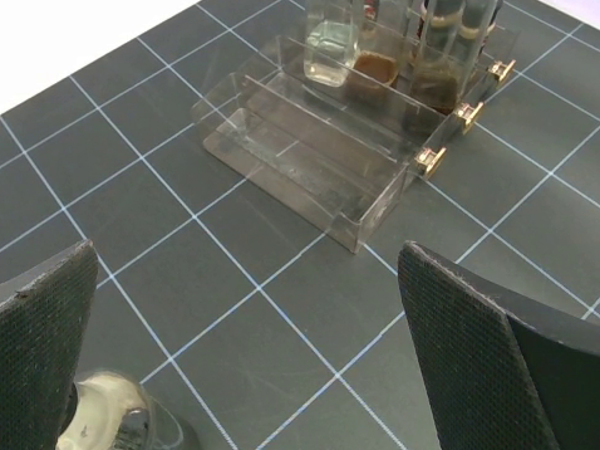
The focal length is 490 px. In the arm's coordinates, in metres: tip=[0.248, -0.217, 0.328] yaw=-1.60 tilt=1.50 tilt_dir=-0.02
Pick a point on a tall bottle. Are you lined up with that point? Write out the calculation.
Tall bottle: pixel (460, 8)
Where the gripper would land if lowered vertically: (287, 441)
Error right in the image ≈ 0.169 m
Error up in the image ≈ 0.308 m
Image right, in the arm's axes = (cos(yaw), sin(yaw)) = (cos(-1.60), sin(-1.60)) = (-0.029, -1.000)
Image up, in the arm's axes = (-sin(yaw), cos(yaw)) = (1.000, -0.029)
Move = error right × image right + error up × image up = 0.169 × (-0.029, -1.000) + 0.308 × (1.000, -0.029) = (0.303, -0.178) m
New position = tip + move = (0.248, -0.217) + (0.303, -0.178) = (0.551, -0.395) m
Length of the move = √(0.303² + (-0.178)²) = 0.351 m
Lined up (within 0.02 m)? 0.351 ≥ 0.02, so no
